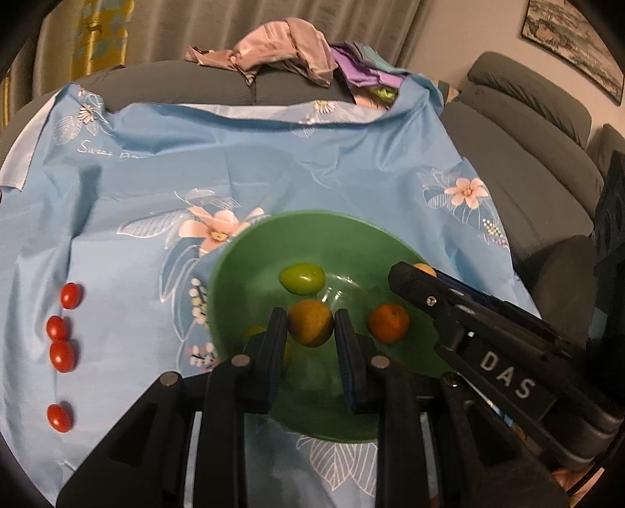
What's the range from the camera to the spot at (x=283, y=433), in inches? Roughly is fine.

About 6 inches.

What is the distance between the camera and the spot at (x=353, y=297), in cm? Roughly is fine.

About 26 centimetres.

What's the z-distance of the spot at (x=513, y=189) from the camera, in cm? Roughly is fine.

About 47 centimetres.

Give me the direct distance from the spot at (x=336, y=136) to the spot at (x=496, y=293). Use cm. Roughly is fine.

About 47 centimetres.

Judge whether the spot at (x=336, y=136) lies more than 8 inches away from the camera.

Yes.

